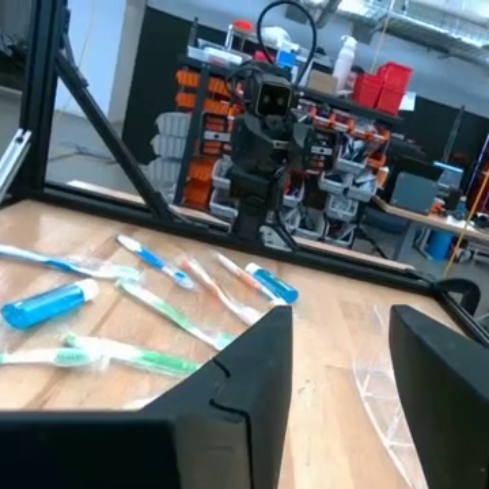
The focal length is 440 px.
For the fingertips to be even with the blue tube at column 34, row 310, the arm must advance 25 cm.
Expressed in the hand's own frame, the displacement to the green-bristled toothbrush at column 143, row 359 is 15 cm left, 18 cm down and 24 cm forward.
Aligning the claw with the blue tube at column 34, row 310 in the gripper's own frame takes 25 cm left and 14 cm down.
